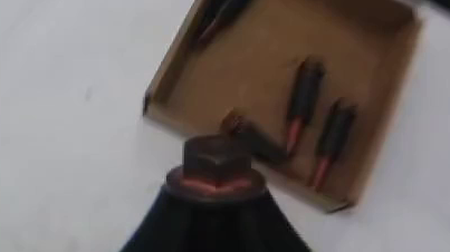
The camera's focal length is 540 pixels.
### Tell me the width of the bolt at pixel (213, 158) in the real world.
13mm

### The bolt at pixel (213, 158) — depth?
105mm

